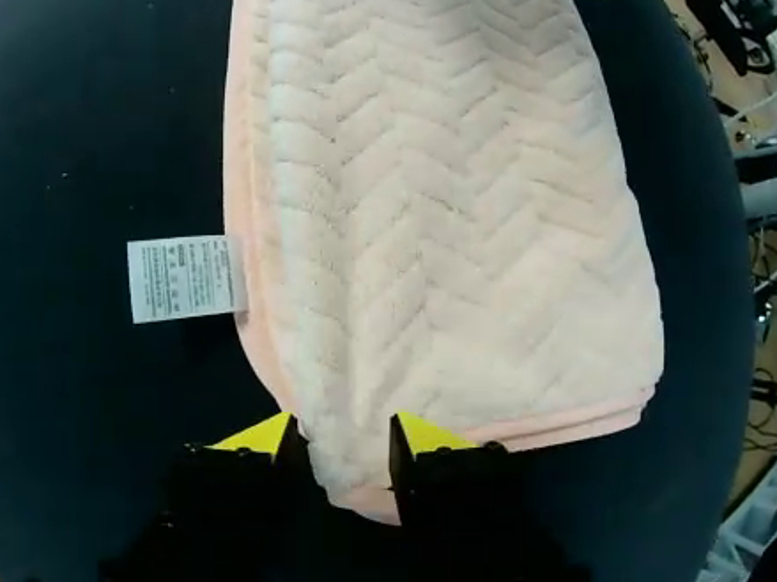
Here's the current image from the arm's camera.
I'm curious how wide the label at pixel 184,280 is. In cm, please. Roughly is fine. 3 cm.
